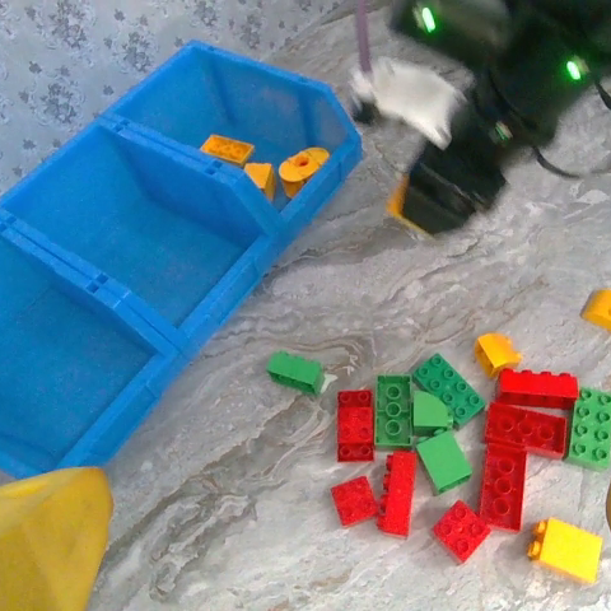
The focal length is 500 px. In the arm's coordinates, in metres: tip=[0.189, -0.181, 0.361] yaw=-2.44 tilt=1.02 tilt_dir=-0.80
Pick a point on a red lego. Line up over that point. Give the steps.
Red lego: at (462, 531)
Spot straight below the gripper: (404, 591)
Error right in the image ≈ 0.045 m
Error up in the image ≈ 0.036 m
Image right, in the arm's axes = (cos(yaw), sin(yaw)) = (cos(-2.44), sin(-2.44)) = (-0.764, -0.645)
Image up, in the arm's axes = (-sin(yaw), cos(yaw)) = (0.645, -0.764)
Move = error right · image right + error up · image up = 0.045 · (-0.764, -0.645) + 0.036 · (0.645, -0.764) = (-0.011, -0.057) m
New position = tip + move = (0.189, -0.181) + (-0.011, -0.057) = (0.178, -0.238) m
Length of the move = √((-0.011)² + (-0.057)²) = 0.058 m
Lined up before moving (within 0.02 m)? 0.058 ≥ 0.02, so no
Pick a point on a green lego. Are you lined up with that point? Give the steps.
Green lego: at (446, 463)
Spot straight below the gripper: (404, 591)
Error right in the image ≈ 0.039 m
Error up in the image ≈ 0.088 m
Image right, in the arm's axes = (cos(yaw), sin(yaw)) = (cos(-2.44), sin(-2.44)) = (-0.764, -0.645)
Image up, in the arm's axes = (-sin(yaw), cos(yaw)) = (0.645, -0.764)
Move = error right · image right + error up · image up = 0.039 · (-0.764, -0.645) + 0.088 · (0.645, -0.764) = (0.027, -0.092) m
New position = tip + move = (0.189, -0.181) + (0.027, -0.092) = (0.216, -0.273) m
Length of the move = √(0.027² + (-0.092)²) = 0.096 m
Lined up (within 0.02 m)? 0.096 ≥ 0.02, so no
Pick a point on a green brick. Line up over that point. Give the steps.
Green brick: at (434, 376)
Spot straight below the gripper: (404, 591)
Error right in the image ≈ 0.036 m
Error up in the image ≈ 0.168 m
Image right, in the arm's axes = (cos(yaw), sin(yaw)) = (cos(-2.44), sin(-2.44)) = (-0.764, -0.645)
Image up, in the arm's axes = (-sin(yaw), cos(yaw)) = (0.645, -0.764)
Move = error right · image right + error up · image up = 0.036 · (-0.764, -0.645) + 0.168 · (0.645, -0.764) = (0.081, -0.152) m
New position = tip + move = (0.189, -0.181) + (0.081, -0.152) = (0.270, -0.333) m
Length of the move = √(0.081² + (-0.152)²) = 0.172 m
Lined up before moving (within 0.02 m)? 0.172 ≥ 0.02, so no
